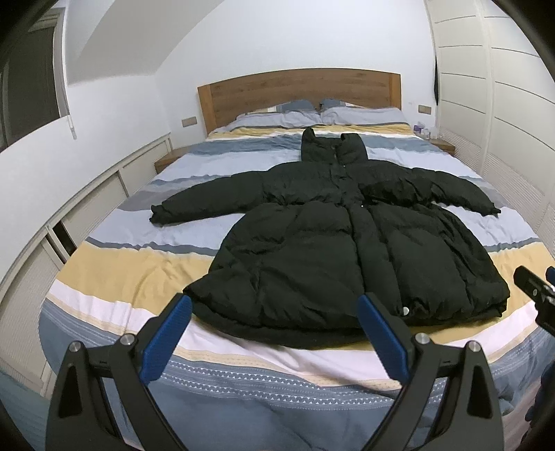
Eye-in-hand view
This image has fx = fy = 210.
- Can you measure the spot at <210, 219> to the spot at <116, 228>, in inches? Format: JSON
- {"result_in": 14.1}
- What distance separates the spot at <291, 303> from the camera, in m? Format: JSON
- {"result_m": 0.253}
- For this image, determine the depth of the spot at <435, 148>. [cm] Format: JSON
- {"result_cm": 93.0}
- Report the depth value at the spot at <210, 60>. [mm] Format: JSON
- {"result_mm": 1409}
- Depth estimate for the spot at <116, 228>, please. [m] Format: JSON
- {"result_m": 0.571}
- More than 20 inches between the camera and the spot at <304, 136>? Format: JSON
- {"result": true}
